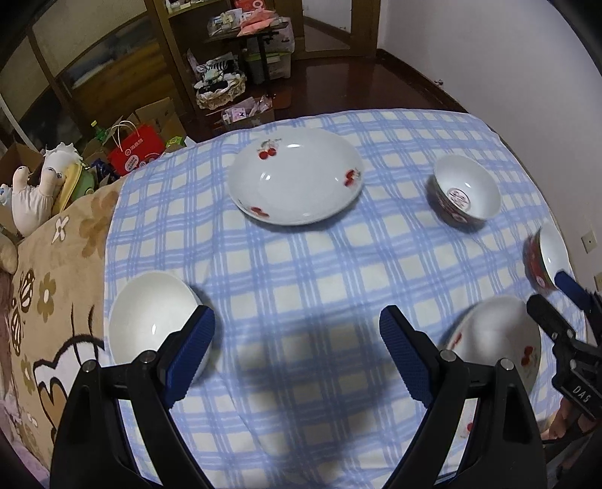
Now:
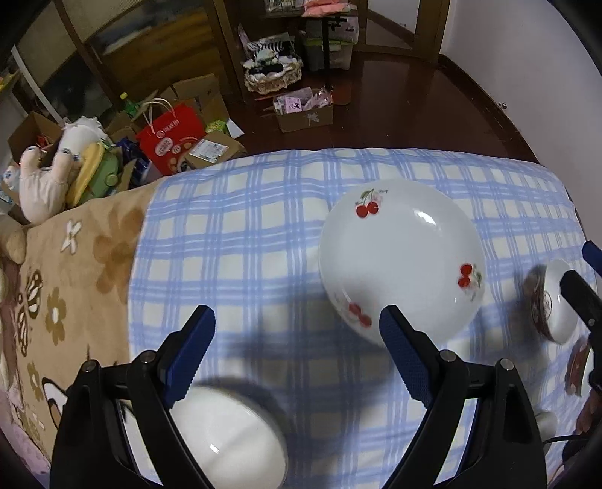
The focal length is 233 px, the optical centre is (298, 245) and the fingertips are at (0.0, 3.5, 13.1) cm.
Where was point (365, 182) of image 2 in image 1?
[266, 138]
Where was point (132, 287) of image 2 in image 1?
[107, 243]
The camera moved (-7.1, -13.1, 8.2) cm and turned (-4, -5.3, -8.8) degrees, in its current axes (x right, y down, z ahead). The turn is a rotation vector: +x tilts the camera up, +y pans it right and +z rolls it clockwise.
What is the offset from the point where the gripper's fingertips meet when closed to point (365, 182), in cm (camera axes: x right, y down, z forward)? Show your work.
Same point in image 1: (266, 138)
Lens distortion: too large to triangulate
Depth by eye ≈ 26.5 cm
Right of the camera ≈ 8.1 cm
Down from the camera ≈ -7.5 cm
From the fingertips = (right, down, depth) - fingertips = (8.1, -7.5, 26.5) - (0.0, 3.5, 13.1) = (8.1, -11.0, 13.4) cm
Between the fingers? no
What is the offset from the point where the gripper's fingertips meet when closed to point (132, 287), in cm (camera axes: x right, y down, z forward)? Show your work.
Same point in image 1: (107, 243)
Lens distortion: too large to triangulate
Depth by eye ≈ 24.0 cm
Right of the camera ≈ -21.3 cm
Down from the camera ≈ 5.5 cm
From the fingertips = (right, down, depth) - fingertips = (-21.3, 5.5, 24.0) - (0.0, 3.5, 13.1) = (-21.3, 2.0, 10.9) cm
Between the fingers? no
